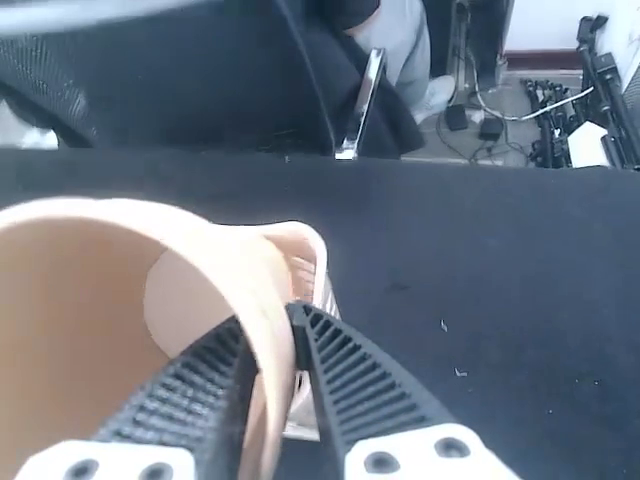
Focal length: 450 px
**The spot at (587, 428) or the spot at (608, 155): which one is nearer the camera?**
spot at (587, 428)

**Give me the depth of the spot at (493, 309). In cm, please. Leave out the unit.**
31.4

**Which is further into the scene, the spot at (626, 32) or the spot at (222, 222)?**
spot at (626, 32)

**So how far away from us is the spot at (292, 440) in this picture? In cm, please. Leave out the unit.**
28.7

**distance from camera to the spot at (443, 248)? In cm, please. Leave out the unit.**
34.6

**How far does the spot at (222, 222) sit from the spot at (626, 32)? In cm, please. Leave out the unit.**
135.7

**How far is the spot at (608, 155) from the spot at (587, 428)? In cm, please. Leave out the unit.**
101.7

